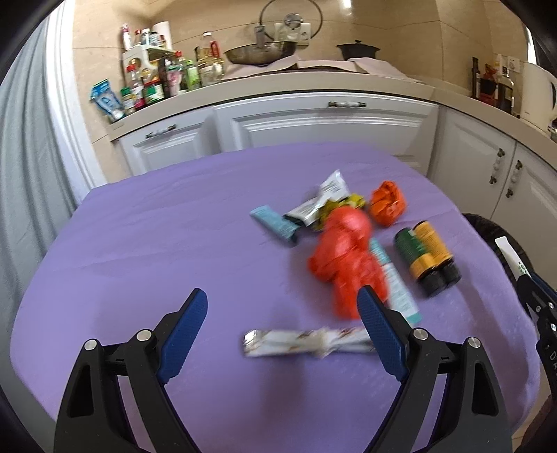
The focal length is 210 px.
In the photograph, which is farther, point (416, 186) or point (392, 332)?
point (416, 186)

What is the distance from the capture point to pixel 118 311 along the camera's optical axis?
16.4 centimetres

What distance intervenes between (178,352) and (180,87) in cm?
93.8

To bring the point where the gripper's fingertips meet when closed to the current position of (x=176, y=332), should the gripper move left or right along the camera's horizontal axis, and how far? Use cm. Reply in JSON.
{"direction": "left", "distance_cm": 4.3}

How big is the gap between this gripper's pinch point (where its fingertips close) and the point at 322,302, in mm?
50

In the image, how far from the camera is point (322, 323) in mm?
148

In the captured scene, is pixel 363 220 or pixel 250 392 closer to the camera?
pixel 250 392

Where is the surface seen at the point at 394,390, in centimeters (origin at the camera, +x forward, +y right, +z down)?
(9.9, 7.6, 10.5)

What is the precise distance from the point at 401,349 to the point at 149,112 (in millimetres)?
789

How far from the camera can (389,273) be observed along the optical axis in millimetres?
161

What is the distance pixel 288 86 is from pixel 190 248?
0.551 meters

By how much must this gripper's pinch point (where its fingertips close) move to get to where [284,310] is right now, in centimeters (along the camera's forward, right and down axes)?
(3.0, 0.3, 2.6)

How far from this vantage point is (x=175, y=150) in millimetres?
621

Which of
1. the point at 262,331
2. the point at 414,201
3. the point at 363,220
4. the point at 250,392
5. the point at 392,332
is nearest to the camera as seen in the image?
the point at 392,332

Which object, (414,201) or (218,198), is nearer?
(414,201)

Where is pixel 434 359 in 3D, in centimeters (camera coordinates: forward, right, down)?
(5.0, 5.3, 4.4)

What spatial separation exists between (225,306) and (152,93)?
2.469 feet

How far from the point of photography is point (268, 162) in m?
0.380

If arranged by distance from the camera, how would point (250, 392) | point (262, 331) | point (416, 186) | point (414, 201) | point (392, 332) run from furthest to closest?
point (416, 186), point (414, 201), point (262, 331), point (250, 392), point (392, 332)

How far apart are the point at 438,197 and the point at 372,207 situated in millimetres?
137

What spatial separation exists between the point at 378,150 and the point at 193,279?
1.378ft

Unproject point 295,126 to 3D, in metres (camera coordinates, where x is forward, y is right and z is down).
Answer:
(0.578, 0.040, -0.319)

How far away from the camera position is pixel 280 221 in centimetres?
22.4

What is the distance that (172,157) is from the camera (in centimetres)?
63.5

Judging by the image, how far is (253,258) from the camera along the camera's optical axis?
0.207 m

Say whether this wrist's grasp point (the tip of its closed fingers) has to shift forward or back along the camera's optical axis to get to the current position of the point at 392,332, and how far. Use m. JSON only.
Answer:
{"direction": "back", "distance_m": 0.061}

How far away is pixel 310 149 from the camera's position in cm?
40.7
